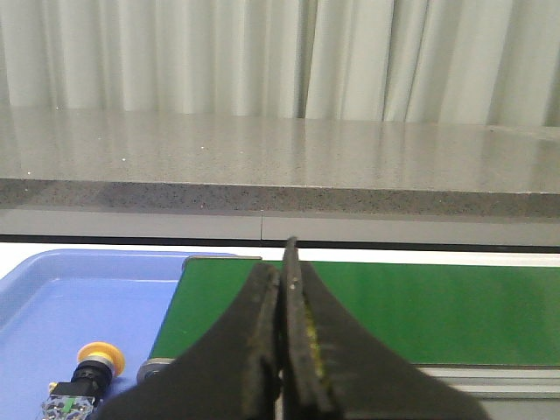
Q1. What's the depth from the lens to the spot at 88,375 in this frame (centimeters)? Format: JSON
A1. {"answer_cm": 33.7}

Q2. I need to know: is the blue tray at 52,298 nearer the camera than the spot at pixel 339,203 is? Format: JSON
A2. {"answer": true}

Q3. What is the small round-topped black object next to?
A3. It is next to the lower left corner of the large rectangular panel.

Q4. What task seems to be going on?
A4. Unclear; no object is clearly being handled

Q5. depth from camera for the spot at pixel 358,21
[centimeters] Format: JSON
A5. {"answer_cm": 108.2}

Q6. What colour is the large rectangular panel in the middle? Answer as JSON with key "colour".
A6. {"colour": "green"}

